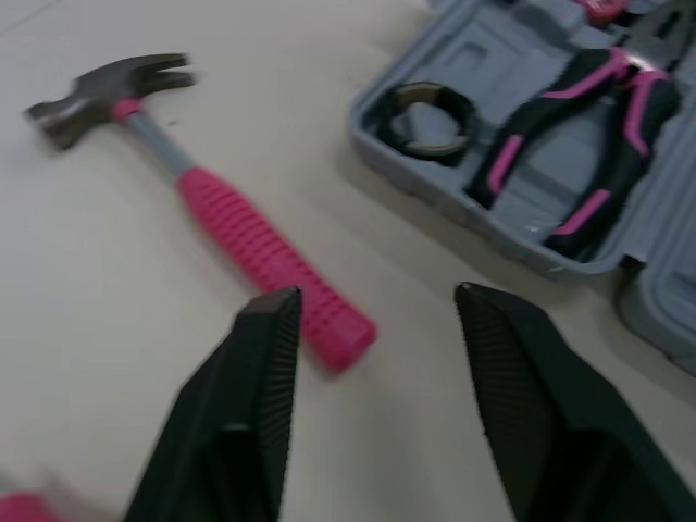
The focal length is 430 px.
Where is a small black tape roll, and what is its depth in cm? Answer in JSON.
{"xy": [436, 95], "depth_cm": 19.4}
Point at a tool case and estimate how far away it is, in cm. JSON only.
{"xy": [496, 51], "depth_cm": 20.6}
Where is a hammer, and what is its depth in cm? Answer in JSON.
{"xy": [107, 95], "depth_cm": 20.7}
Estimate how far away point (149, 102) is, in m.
0.215
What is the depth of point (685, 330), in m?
0.140
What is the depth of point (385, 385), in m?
0.156
